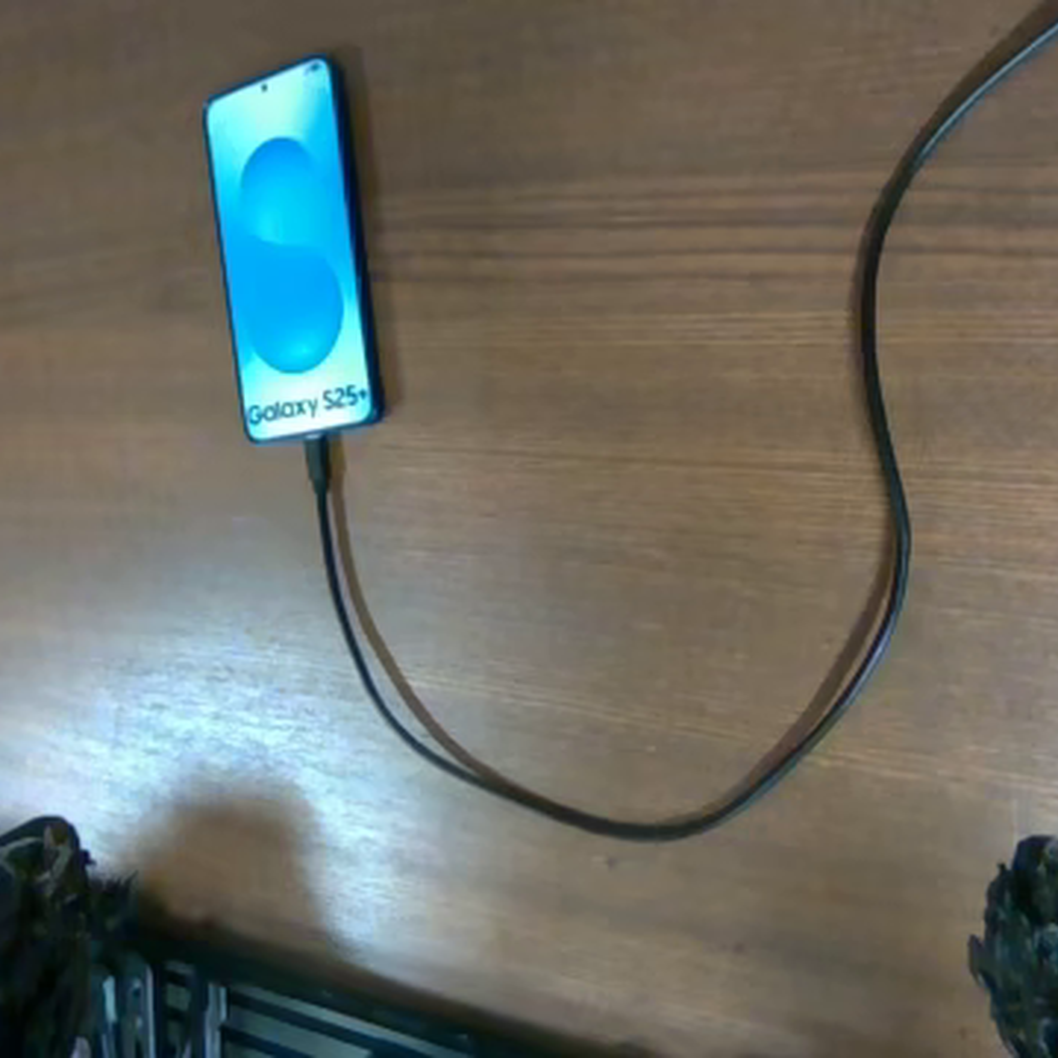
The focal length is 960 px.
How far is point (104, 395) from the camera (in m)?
0.49
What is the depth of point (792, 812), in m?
0.35
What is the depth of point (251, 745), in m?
0.46
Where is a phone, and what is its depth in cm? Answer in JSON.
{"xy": [277, 121], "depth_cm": 41.9}
